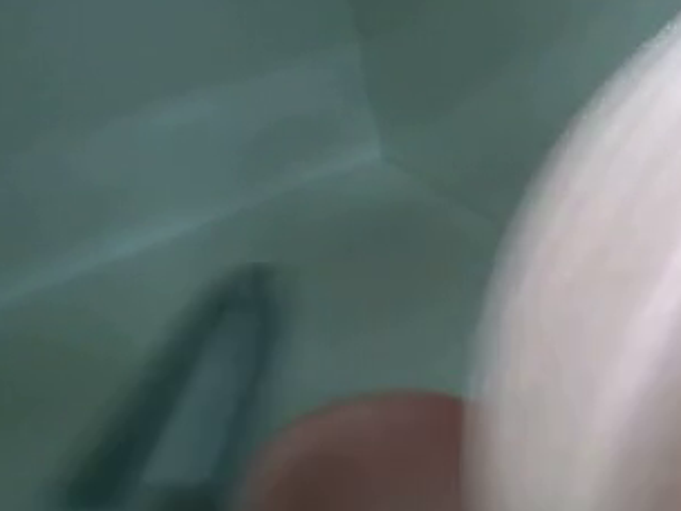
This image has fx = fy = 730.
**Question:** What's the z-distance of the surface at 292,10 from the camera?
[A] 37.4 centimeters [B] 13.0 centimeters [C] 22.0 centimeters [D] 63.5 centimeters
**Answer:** [D]

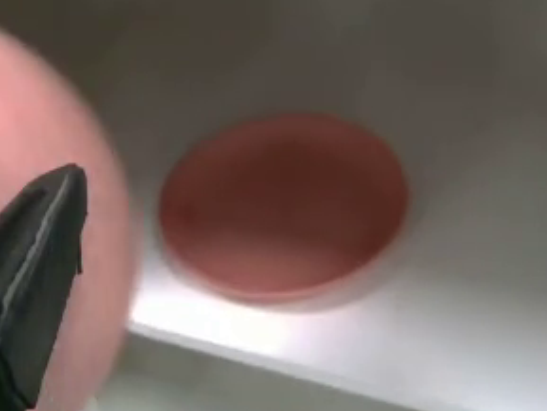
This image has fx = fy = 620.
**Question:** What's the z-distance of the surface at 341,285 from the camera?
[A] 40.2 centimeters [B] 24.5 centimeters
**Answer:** [A]

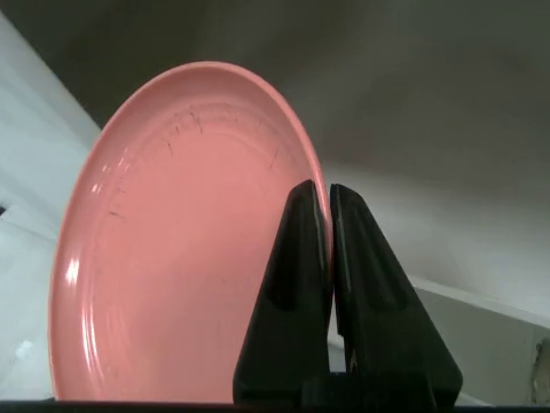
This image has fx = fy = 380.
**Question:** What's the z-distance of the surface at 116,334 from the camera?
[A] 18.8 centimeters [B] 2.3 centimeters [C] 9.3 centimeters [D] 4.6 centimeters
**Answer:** [A]

